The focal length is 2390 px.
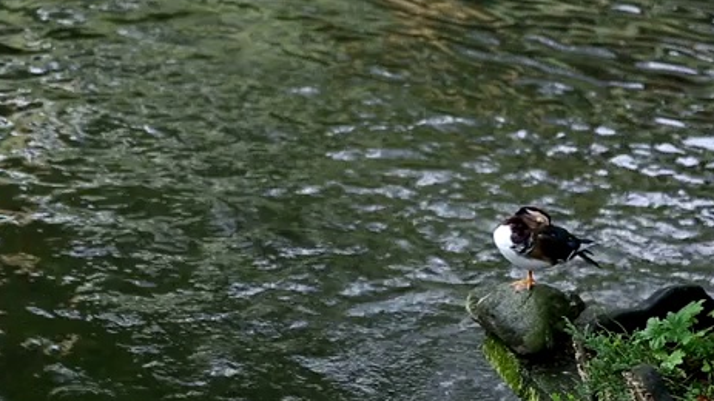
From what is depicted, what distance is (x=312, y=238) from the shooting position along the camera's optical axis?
690 inches

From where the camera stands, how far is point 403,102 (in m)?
22.1

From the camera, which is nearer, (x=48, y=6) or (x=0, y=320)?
(x=0, y=320)

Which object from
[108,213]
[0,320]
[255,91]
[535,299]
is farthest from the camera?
[255,91]

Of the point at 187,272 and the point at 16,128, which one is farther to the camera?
the point at 16,128

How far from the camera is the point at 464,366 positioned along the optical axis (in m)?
15.1

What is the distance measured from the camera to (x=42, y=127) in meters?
20.0

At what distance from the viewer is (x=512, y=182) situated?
19.6m

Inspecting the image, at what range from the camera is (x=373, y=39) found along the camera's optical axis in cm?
2488

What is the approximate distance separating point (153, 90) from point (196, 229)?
4.43m

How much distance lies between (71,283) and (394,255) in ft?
8.57

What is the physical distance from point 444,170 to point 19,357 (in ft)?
20.5

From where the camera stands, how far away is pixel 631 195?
772 inches

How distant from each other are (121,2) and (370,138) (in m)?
5.76

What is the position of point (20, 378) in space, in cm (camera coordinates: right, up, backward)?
(-196, -104, -1391)

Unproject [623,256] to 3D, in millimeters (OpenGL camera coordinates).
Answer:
(1991, -420, -17801)

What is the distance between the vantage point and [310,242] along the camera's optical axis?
17390 millimetres

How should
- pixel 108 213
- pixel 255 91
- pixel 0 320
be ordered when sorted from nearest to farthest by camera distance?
pixel 0 320 < pixel 108 213 < pixel 255 91

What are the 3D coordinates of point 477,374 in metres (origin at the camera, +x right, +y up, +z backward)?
(0.76, -1.09, -15.00)

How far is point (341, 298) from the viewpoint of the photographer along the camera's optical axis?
1619 centimetres

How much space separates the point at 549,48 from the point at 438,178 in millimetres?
6086

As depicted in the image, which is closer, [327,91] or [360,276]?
[360,276]

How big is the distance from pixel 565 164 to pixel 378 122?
184 cm
